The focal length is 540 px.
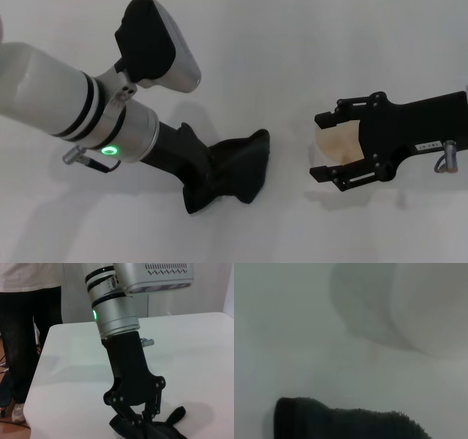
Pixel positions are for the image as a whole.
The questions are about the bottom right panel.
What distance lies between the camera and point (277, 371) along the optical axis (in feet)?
0.836

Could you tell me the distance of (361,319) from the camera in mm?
280

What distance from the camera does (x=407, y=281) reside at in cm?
24.7

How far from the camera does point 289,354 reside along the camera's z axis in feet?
0.856

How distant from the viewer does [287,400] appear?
0.807ft

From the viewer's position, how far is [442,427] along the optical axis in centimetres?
25.6

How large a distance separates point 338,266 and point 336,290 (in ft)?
0.056

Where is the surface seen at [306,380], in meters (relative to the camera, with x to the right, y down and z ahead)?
(-0.021, 0.014, 0.255)

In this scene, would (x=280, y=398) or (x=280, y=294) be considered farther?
(x=280, y=294)

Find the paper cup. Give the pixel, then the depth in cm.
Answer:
(465,288), 22.3 cm

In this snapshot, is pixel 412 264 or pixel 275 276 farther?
pixel 275 276

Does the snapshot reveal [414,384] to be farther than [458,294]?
Yes

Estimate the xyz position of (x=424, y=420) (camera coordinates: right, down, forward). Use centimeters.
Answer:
(3.4, 3.1, 25.6)

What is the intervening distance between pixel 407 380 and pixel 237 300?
94 mm

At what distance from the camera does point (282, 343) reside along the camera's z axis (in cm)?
26.3

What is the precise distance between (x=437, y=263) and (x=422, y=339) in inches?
2.14

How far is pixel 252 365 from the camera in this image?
0.254 meters

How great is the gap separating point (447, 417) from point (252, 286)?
0.117m
